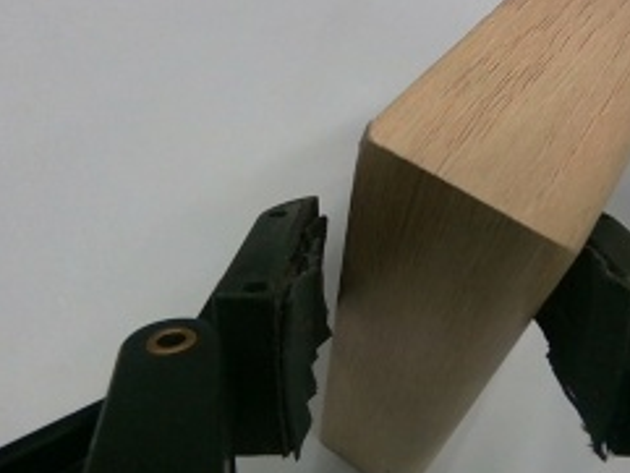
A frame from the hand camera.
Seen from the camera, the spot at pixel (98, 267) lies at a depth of twenty centimetres.
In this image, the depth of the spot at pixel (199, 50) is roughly twenty-seven centimetres.
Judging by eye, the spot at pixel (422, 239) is eight centimetres from the camera.
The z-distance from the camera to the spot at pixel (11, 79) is twenty-five centimetres.
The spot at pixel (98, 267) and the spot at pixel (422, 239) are fifteen centimetres apart.
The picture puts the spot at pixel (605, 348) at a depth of eight centimetres.
